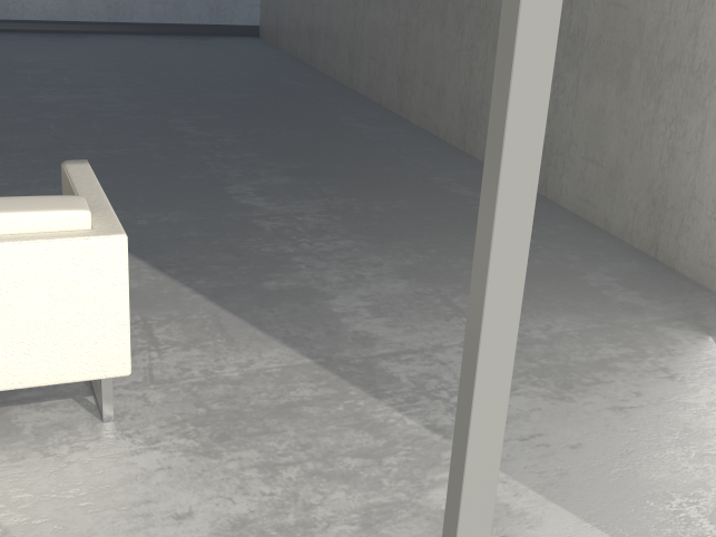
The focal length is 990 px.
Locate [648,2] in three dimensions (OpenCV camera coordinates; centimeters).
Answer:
(136, -124, 457)

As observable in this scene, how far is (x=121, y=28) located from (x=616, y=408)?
25.8ft

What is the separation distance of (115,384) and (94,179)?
2.17ft

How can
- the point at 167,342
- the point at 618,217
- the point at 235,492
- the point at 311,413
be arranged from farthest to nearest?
the point at 618,217, the point at 167,342, the point at 311,413, the point at 235,492

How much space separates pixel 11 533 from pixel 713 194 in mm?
3164

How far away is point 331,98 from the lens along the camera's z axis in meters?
7.66

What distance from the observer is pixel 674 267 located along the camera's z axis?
4540 millimetres

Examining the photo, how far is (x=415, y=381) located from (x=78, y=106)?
170 inches

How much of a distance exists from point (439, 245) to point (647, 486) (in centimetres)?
203

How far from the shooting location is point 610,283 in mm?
4310

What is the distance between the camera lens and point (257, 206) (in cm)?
501

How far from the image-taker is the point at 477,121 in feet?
20.3

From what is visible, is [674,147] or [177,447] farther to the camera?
[674,147]

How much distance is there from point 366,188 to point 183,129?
1.58 meters

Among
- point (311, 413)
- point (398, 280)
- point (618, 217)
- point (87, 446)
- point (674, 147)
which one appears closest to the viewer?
point (87, 446)

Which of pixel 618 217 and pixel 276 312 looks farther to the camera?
pixel 618 217

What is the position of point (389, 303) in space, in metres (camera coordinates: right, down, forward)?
(0.13, 0.14, 3.94)

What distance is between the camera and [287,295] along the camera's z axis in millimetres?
3956

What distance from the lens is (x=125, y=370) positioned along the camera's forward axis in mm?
2910

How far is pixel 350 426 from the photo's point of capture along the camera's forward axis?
9.92 ft

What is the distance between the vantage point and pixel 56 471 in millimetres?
2709

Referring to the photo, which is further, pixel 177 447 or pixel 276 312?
pixel 276 312

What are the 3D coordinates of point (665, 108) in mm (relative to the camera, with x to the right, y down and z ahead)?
(1421, -739, 4518)
